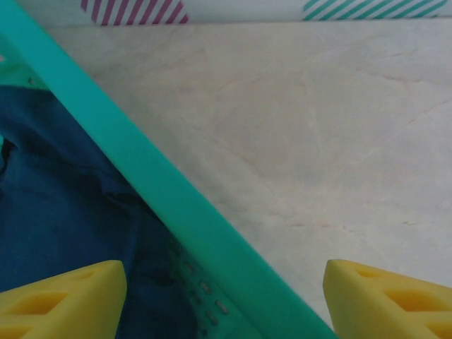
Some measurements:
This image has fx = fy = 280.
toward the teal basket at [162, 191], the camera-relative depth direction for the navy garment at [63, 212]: closer
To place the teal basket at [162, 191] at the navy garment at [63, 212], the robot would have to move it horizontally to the left in the image.
